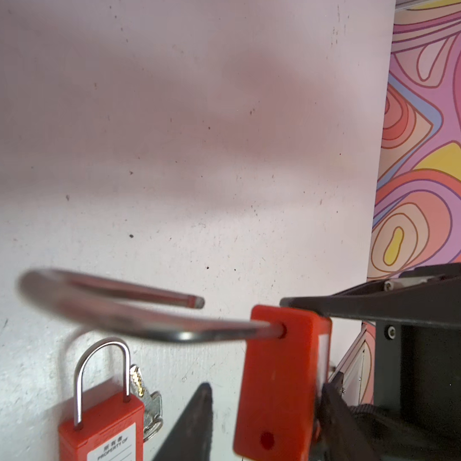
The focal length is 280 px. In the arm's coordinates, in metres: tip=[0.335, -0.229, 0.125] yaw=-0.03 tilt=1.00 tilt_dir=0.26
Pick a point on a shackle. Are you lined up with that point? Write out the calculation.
Shackle: at (88, 354)
Spot straight below the gripper: (88, 311)
Gap right in the picture ≈ -0.008 m
Gap up in the picture ≈ -0.016 m
Picture right, in the arm's axes = (cos(yaw), sin(yaw)) = (cos(-0.03), sin(-0.03)) = (1.000, -0.030)
Picture up, in the arm's axes = (-sin(yaw), cos(yaw)) = (0.030, 1.000)
Move = gap right * picture right + gap up * picture up = -0.008 * (1.000, -0.030) + (-0.016) * (0.030, 1.000) = (-0.008, -0.016) m
Target = tip + move = (0.335, -0.229) + (-0.008, -0.016) = (0.327, -0.245) m
Length of the move = sqrt((-0.008)^2 + (-0.016)^2) = 0.018 m
Lined up (within 0.02 m)? 0.018 < 0.02, so yes
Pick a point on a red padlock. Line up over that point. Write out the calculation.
Red padlock: at (102, 444)
Spot straight below the gripper: (88, 311)
Gap right in the picture ≈ -0.010 m (measured in the arm's xy plane; from this camera angle, the point appears right of the landing spot)
Gap up in the picture ≈ -0.062 m
Picture right, in the arm's axes = (cos(yaw), sin(yaw)) = (cos(-0.03), sin(-0.03)) = (1.000, -0.030)
Picture up, in the arm's axes = (-sin(yaw), cos(yaw)) = (0.030, 1.000)
Move = gap right * picture right + gap up * picture up = -0.010 * (1.000, -0.030) + (-0.062) * (0.030, 1.000) = (-0.012, -0.062) m
Target = tip + move = (0.335, -0.229) + (-0.012, -0.062) = (0.323, -0.291) m
Length of the move = sqrt((-0.012)^2 + (-0.062)^2) = 0.063 m
Lined up before the move (within 0.02 m)? 0.063 >= 0.02, so no
